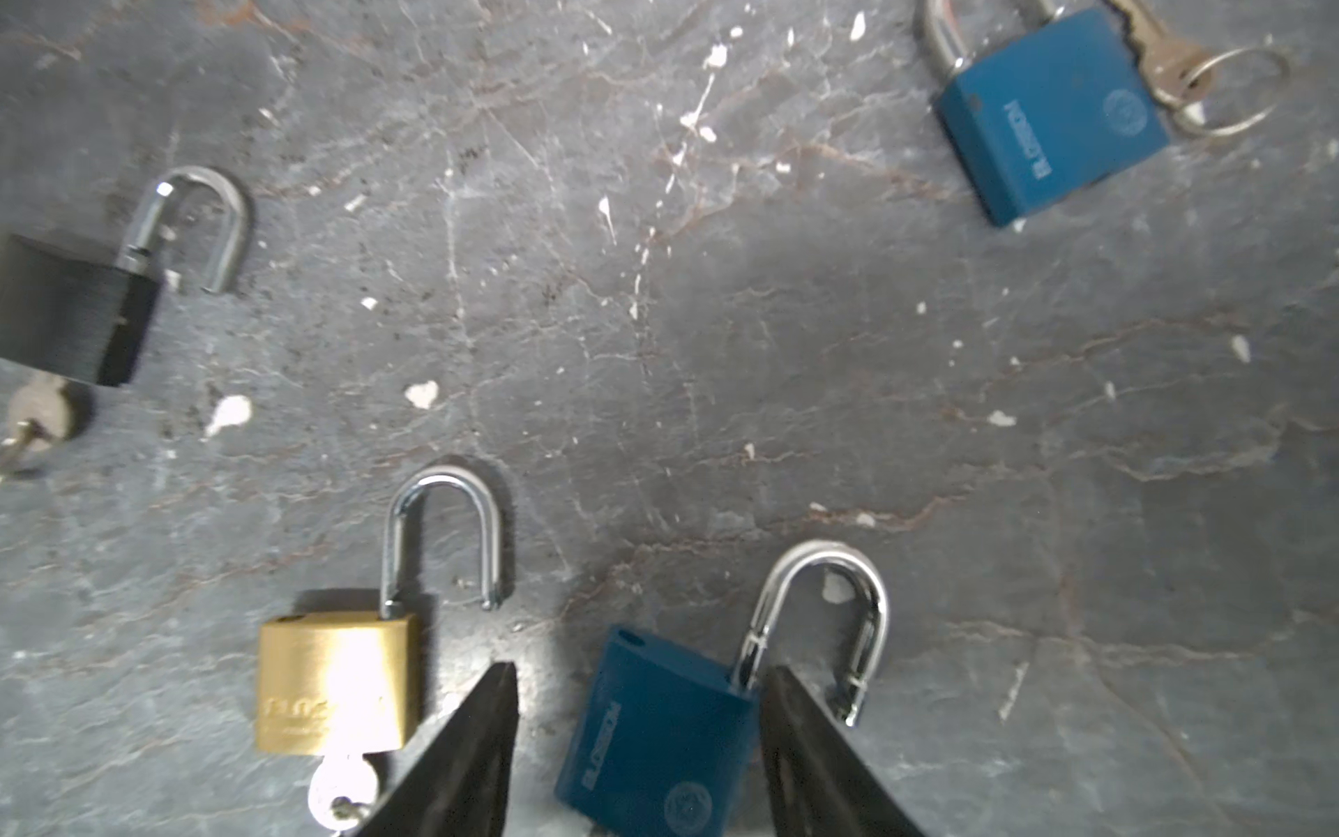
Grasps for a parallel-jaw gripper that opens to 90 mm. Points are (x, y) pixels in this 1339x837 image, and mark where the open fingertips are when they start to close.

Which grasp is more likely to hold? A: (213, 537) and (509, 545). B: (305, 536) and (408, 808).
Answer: B

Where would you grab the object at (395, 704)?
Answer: [[306, 548], [418, 786]]

